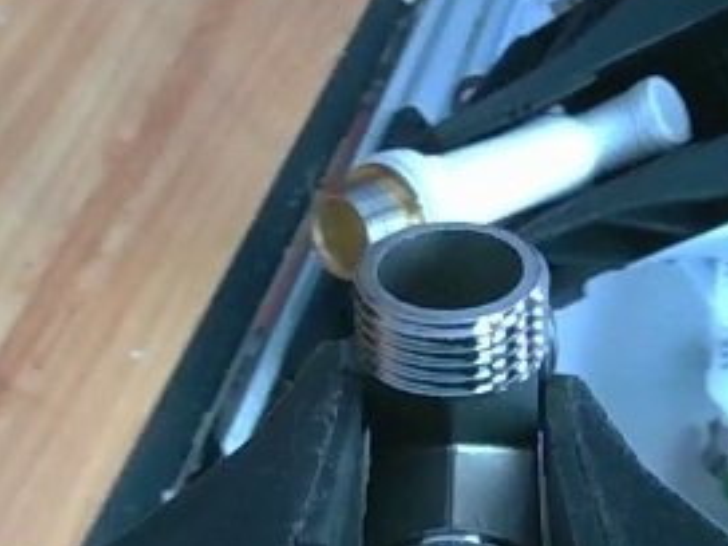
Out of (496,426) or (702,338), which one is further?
(702,338)

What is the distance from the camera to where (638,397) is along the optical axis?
80.8 centimetres

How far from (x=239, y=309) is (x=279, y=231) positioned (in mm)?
50

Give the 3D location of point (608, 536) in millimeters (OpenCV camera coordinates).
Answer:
(19, 20, 87)

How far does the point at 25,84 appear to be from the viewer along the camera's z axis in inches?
18.92

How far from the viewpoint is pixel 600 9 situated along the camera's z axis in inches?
12.04

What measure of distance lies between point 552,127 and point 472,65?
1.580ft

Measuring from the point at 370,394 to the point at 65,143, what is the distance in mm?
390

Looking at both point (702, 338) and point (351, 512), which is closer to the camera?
point (351, 512)

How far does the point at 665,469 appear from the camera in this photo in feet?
2.668

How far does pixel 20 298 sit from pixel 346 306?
17.7cm

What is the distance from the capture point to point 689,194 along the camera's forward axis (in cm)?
27.4

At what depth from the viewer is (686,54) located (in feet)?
0.966

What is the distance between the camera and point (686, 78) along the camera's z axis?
298mm

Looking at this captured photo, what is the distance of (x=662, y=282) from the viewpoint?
0.882 metres

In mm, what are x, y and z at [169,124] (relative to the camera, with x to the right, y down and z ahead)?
(-87, -68, 535)

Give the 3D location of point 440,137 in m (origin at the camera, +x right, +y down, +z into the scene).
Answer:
(0.018, -0.032, 0.270)

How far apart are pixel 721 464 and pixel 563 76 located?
0.644m

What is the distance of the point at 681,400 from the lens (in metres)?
0.855

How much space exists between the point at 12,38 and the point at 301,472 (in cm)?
42.0
